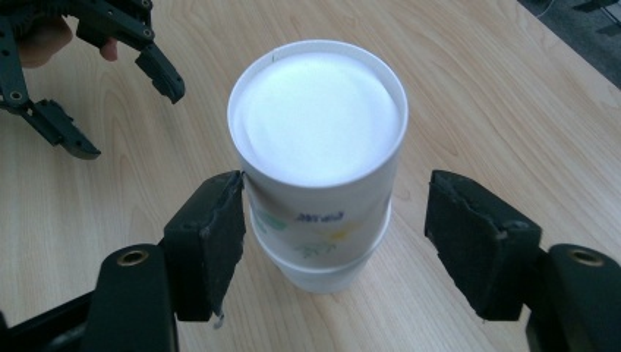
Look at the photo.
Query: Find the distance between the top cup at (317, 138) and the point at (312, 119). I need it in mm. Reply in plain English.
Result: I get 8 millimeters.
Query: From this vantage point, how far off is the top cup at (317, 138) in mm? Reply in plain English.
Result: Close to 112 millimeters.
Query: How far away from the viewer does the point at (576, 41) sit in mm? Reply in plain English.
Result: I'd say 1166 millimeters.
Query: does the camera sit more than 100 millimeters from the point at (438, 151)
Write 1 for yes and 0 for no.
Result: 1
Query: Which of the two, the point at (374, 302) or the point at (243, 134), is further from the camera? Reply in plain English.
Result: The more distant is the point at (374, 302).
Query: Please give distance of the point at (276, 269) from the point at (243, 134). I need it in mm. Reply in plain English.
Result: Around 171 millimeters.
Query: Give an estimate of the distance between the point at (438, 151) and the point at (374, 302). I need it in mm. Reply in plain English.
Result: Around 148 millimeters.
